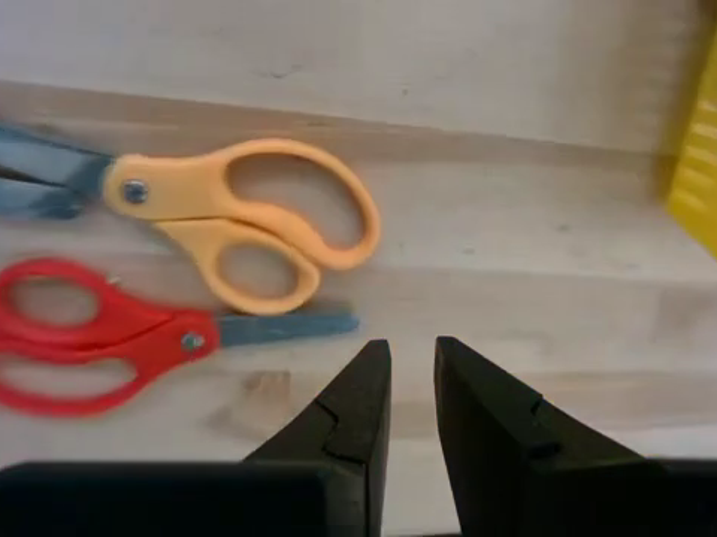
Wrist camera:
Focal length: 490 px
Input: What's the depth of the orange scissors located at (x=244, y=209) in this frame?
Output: Close to 154 mm.
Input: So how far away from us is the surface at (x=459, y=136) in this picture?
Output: The depth is 153 mm.
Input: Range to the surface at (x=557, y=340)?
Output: Estimated at 199 mm.
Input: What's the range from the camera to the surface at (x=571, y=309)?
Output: Approximately 193 mm.
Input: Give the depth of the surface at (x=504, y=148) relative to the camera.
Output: I'd estimate 157 mm.
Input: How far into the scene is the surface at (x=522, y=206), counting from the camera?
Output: Approximately 167 mm.
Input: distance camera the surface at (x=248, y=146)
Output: 145 mm or so.
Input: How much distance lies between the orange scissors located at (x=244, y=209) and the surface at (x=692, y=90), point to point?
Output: roughly 151 mm
